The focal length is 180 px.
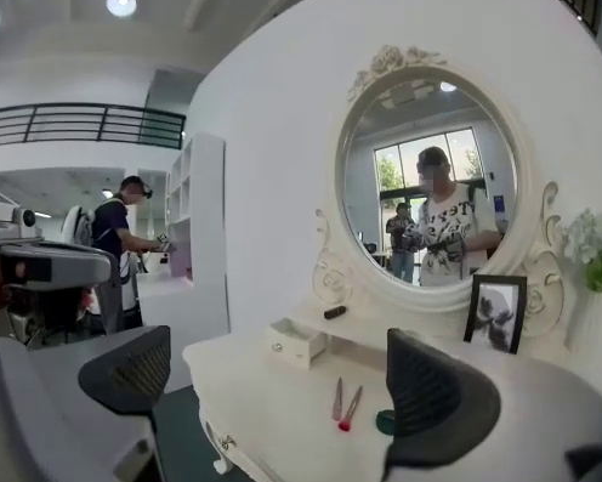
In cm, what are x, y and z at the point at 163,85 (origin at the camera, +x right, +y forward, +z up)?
(-281.1, 251.8, 338.6)

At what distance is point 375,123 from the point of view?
1.707 feet

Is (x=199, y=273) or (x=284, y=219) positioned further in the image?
(x=199, y=273)

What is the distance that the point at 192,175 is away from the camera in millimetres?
1159

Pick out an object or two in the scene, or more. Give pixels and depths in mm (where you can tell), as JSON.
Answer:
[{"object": "black tube", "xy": [334, 311], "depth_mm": 525}, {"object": "round green compact", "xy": [382, 423]}, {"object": "oval mirror", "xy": [432, 190]}]

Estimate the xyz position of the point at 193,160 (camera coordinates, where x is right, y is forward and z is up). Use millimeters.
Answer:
(-791, 1162, 610)

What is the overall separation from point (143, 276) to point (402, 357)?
2.102m

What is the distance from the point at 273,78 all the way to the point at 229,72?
96.3 centimetres

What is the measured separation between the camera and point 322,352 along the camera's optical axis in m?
0.470

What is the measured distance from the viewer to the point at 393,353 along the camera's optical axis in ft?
0.257

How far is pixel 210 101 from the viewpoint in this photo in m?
1.687

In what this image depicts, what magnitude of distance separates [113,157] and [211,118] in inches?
89.52

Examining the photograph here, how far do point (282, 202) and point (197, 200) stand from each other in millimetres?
752

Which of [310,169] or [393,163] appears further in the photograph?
[310,169]

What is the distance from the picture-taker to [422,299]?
41.3 centimetres

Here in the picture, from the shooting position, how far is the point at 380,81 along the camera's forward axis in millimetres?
442

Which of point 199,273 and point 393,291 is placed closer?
point 393,291

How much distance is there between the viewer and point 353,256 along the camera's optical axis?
539 millimetres
